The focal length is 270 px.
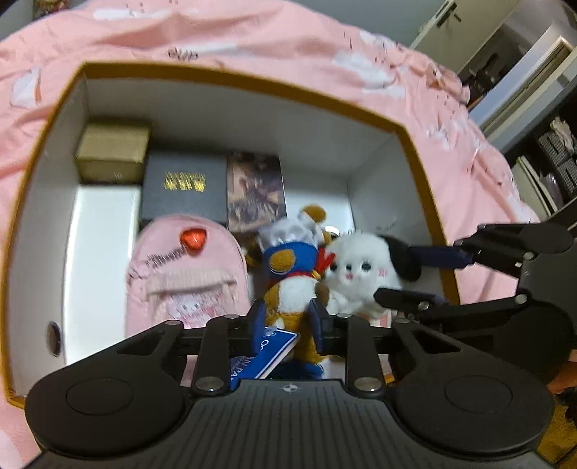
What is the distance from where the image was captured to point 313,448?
0.135 feet

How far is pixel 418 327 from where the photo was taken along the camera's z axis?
8.9 centimetres

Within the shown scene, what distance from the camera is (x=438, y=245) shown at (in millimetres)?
205

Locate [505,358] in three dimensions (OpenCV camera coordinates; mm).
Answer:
(100, 54, 86)

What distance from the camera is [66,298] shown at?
13.9 centimetres

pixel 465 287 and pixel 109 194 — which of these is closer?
pixel 109 194

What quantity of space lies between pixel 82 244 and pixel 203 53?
335mm

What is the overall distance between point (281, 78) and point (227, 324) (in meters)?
0.34

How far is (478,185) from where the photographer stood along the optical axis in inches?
12.64

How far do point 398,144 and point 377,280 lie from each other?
141 mm

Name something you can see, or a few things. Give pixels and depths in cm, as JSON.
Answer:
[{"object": "orange-rimmed white box", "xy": [252, 81], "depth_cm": 17.6}, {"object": "black ear", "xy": [404, 258], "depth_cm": 21.1}, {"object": "blue sailor outfit", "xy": [289, 289], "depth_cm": 16.7}, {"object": "blue card", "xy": [271, 346], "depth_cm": 12.8}]

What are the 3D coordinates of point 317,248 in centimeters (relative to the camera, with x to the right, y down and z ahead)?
(2.2, 0.5, 21.0)

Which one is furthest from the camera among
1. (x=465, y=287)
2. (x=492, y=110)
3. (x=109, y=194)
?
(x=492, y=110)

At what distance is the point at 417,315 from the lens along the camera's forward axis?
147 mm

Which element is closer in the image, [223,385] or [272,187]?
[223,385]

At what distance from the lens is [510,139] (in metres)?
1.41

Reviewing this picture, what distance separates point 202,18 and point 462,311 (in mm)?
509

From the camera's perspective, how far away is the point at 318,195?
0.30 meters
